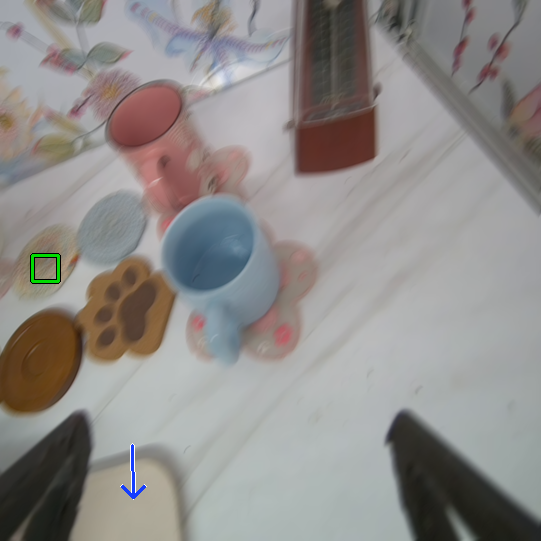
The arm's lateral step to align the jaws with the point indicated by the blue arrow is 3.5 inches to the left.
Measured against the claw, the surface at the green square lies left.
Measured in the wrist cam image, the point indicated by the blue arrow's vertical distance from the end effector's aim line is 8.4 inches down.
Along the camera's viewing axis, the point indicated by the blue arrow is 10.7 inches out.
